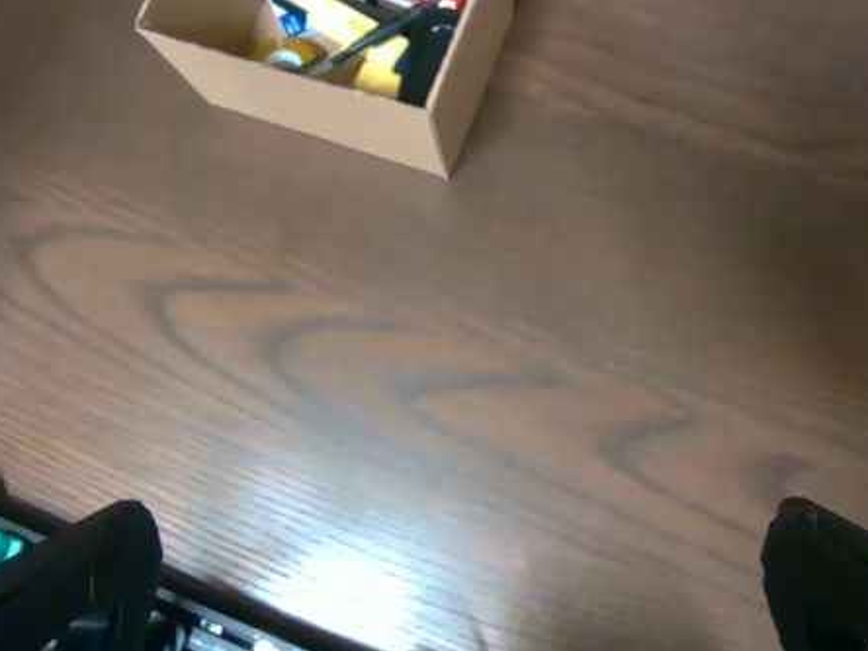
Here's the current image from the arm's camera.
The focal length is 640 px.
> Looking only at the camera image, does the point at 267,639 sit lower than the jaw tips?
Yes
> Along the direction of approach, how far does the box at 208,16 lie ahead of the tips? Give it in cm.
40.1 centimetres
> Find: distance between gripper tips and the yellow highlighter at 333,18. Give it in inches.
16.7 inches
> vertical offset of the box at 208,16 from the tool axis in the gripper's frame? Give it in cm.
Up 7.9 centimetres
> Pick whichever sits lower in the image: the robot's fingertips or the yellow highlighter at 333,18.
The robot's fingertips
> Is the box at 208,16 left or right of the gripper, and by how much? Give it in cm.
Left 16.8 centimetres
